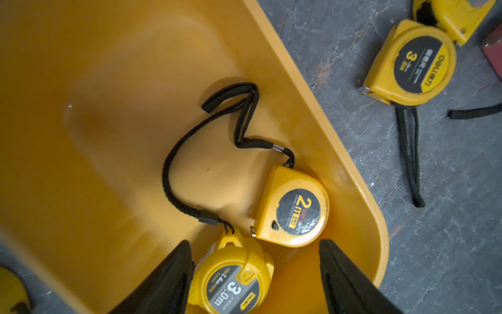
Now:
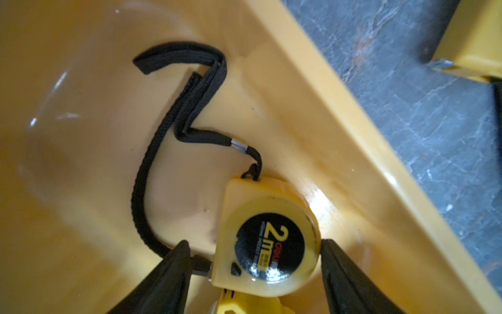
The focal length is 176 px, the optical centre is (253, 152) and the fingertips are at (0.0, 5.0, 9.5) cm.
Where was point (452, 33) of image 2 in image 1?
[371, 72]
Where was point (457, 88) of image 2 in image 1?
[376, 106]
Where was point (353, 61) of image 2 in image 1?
[317, 80]
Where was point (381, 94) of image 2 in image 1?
[332, 103]
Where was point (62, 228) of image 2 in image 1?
[91, 169]
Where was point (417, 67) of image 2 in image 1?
[354, 90]
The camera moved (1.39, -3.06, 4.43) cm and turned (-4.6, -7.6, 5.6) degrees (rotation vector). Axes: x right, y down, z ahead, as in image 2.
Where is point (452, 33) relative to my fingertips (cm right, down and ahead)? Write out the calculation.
In image 1: (371, 72)
Lens distortion: small
With the camera's turn undone = (371, 72) rotated by (4.6, 7.6, -5.6) degrees = (404, 30)
Disparity in x = 404 - 452 = -48 px
Pixels from centre = 404 - 253 = 151 px
Depth = (focal length * move right - pixels from centre * move ahead) / disparity = (176 * 1.39 - 151 * 4.43) / (-48) = (244.64 - 668.93) / (-48) = -424.29 / (-48) = 8.8 cm
Right of the camera ~ 10.1 cm
Down from the camera ~ -5.6 cm
From the fingertips = (right, down, depth) - fingertips = (10.1, -5.6, 8.8) - (0.0, 5.0, 9.5) = (10.1, -10.6, -0.7) cm
Would the fingertips close on that exact spot? no
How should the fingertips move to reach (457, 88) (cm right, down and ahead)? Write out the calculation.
In image 1: (376, 106)
Lens distortion: small
With the camera's turn undone = (376, 106) rotated by (4.6, 7.6, -5.6) degrees = (412, 69)
Disparity in x = 412 - 457 = -45 px
Pixels from centre = 412 - 253 = 159 px
Depth = (focal length * move right - pixels from centre * move ahead) / disparity = (176 * 1.39 - 159 * 4.43) / (-45) = (244.64 - 704.37) / (-45) = -459.73 / (-45) = 10.2 cm
Right of the camera ~ 11.9 cm
Down from the camera ~ -3.5 cm
From the fingertips = (right, down, depth) - fingertips = (11.9, -3.5, 10.2) - (0.0, 5.0, 9.5) = (11.9, -8.5, 0.7) cm
Would the fingertips close on that exact spot? no
